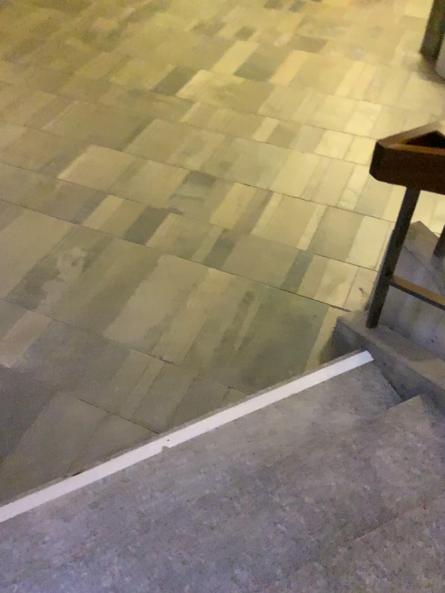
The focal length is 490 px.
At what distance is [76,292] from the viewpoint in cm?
243

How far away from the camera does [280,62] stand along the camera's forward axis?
13.0 ft

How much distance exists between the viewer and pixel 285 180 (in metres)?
2.96

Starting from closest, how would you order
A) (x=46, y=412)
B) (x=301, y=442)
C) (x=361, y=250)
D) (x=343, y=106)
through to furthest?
(x=301, y=442), (x=46, y=412), (x=361, y=250), (x=343, y=106)

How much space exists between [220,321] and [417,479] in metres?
1.09

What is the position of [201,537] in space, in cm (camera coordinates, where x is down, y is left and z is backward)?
(71, 6, -141)

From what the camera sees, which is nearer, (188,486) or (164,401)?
(188,486)

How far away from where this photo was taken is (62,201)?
2.88m

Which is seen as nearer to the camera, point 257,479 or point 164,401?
point 257,479

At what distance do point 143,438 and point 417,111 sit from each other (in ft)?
9.50

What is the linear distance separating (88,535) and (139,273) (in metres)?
1.29

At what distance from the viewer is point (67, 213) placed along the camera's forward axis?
282 centimetres

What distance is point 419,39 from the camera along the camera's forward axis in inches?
161

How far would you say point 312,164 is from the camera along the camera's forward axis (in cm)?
306

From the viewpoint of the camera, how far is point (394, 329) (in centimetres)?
209

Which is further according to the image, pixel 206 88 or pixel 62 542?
pixel 206 88

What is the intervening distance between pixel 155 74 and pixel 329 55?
143 centimetres

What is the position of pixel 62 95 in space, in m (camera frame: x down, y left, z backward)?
(-1.47, 1.19, -3.69)

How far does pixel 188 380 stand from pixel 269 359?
14.4 inches

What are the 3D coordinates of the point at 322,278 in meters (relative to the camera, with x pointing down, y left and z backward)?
(-0.06, -0.50, -2.46)

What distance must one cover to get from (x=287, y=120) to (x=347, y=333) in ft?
6.01

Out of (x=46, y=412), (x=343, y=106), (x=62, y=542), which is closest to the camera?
(x=62, y=542)

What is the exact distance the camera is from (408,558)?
122cm
